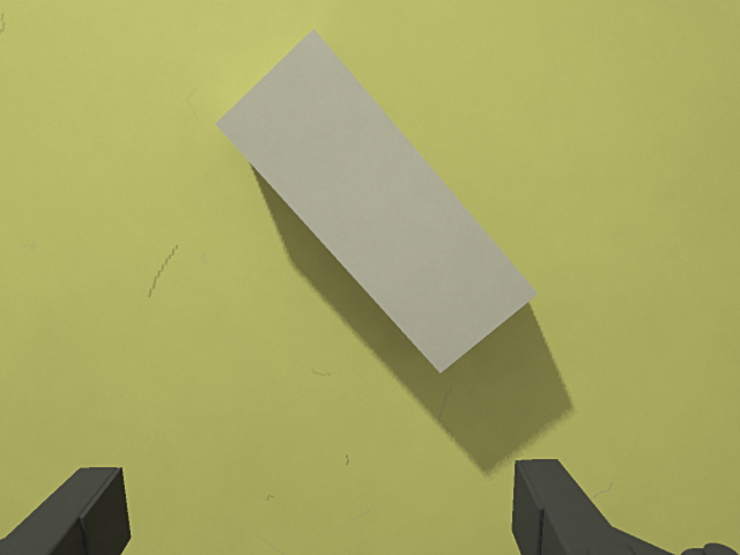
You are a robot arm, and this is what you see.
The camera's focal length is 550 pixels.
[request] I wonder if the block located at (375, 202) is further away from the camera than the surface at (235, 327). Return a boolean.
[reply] false
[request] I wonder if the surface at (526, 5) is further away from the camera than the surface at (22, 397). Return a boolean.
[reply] false
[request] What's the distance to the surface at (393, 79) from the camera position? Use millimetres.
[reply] 133 millimeters
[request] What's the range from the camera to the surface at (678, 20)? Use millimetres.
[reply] 129 millimeters
